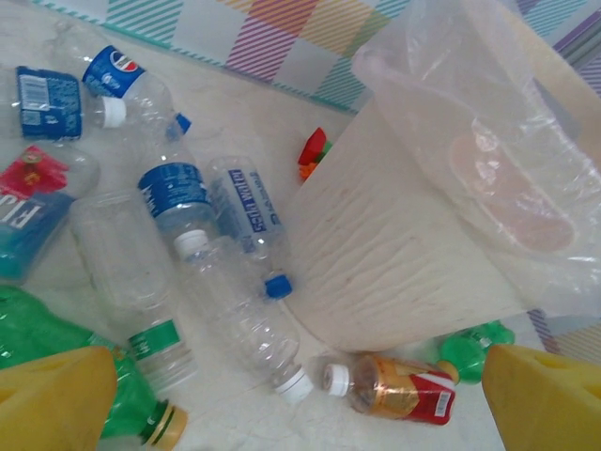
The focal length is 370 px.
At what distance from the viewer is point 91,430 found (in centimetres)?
8.3

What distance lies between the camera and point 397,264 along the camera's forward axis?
28.9 cm

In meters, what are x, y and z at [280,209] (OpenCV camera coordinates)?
(-0.019, -0.022, 0.480)

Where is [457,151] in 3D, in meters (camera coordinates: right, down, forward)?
(0.096, -0.044, 0.216)

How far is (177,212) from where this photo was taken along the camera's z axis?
0.338 meters

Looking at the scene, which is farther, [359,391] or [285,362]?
[359,391]

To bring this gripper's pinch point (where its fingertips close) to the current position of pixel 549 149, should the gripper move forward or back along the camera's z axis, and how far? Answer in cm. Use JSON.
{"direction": "forward", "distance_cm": 9.5}

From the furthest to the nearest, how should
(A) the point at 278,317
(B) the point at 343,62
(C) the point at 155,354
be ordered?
(B) the point at 343,62 > (A) the point at 278,317 > (C) the point at 155,354

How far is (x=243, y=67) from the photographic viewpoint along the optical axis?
0.605 metres

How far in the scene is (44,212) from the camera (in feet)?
0.915

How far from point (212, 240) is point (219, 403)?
14.6 centimetres

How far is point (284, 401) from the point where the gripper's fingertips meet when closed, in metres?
0.292

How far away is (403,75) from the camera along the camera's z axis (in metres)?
0.235

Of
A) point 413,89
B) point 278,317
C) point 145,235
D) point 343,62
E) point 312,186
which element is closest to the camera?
point 413,89

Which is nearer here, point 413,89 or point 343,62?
point 413,89

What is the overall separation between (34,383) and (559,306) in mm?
297

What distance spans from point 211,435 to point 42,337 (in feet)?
0.511

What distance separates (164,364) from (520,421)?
259 millimetres

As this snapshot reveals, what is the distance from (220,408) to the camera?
12.62 inches

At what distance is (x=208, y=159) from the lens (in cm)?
46.0

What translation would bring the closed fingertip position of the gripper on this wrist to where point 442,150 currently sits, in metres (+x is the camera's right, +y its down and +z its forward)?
(0.089, -0.081, 0.131)

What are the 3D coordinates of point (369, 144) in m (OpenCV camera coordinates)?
(0.058, -0.065, 0.289)

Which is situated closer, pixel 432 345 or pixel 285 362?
pixel 285 362

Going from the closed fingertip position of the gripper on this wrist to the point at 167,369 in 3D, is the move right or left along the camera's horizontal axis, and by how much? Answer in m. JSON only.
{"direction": "left", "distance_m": 0.099}

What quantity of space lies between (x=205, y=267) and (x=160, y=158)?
11.5cm

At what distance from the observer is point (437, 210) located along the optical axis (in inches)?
9.71

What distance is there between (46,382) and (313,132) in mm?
530
